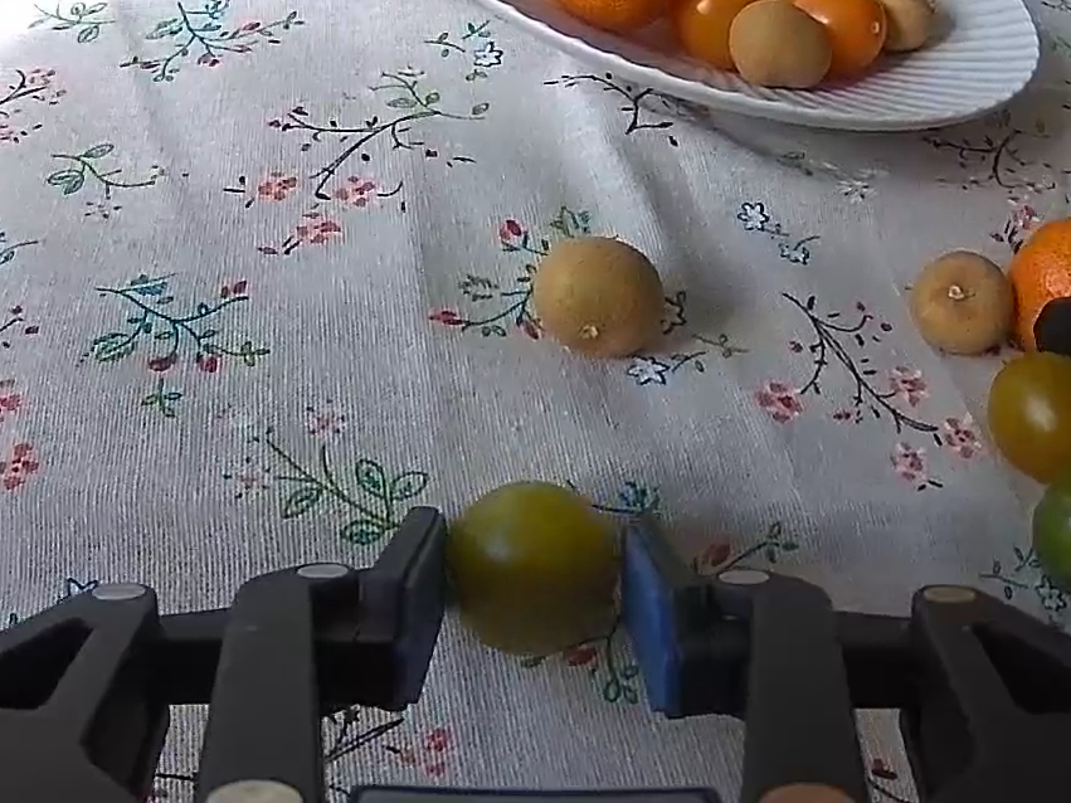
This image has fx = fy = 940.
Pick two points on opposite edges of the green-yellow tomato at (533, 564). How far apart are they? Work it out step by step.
Real span ≈ 2.9 cm
Edge pixels: (533, 482), (533, 660)
Span in the image = 660 − 482 = 178 px
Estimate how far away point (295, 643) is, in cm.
8.5
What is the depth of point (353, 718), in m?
0.142
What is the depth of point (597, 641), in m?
0.155
